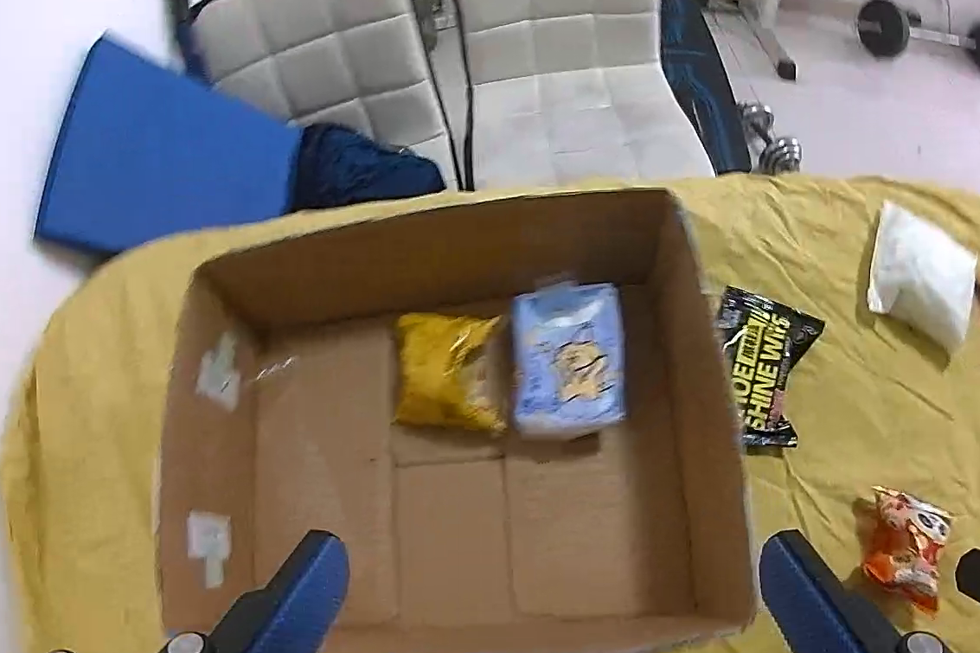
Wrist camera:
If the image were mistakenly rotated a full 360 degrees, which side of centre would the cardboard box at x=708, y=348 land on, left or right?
right
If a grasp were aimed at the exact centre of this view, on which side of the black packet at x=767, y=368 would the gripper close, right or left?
left
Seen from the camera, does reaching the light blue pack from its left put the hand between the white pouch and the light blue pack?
no
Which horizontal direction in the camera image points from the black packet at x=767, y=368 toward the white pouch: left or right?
right
